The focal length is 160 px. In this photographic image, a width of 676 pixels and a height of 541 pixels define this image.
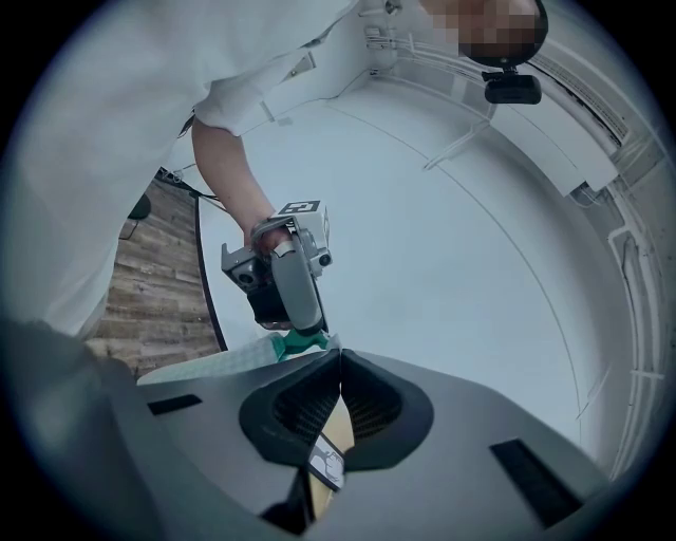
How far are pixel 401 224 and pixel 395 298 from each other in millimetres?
450

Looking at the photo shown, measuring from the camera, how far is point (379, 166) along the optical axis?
1058mm

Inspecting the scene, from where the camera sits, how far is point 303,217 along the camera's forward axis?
19.6 cm

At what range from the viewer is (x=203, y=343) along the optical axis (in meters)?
0.907

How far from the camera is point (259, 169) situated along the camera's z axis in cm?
138.8

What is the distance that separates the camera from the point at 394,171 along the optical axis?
3.346 feet

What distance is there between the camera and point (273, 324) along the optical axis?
196mm

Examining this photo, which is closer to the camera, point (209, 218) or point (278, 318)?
point (278, 318)

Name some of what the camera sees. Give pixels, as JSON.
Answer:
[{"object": "small label", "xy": [329, 465]}]

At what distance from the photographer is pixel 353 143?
3.862ft

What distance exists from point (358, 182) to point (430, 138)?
0.796m

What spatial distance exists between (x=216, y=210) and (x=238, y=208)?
5.892 feet

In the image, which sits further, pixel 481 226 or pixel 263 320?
pixel 481 226

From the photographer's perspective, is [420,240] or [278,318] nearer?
[278,318]

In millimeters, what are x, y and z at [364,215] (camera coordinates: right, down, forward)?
(155, -366, 994)

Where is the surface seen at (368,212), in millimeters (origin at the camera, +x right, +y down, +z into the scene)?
(176, -381, 993)

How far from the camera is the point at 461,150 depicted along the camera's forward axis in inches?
37.55

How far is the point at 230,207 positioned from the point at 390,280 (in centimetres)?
80.9
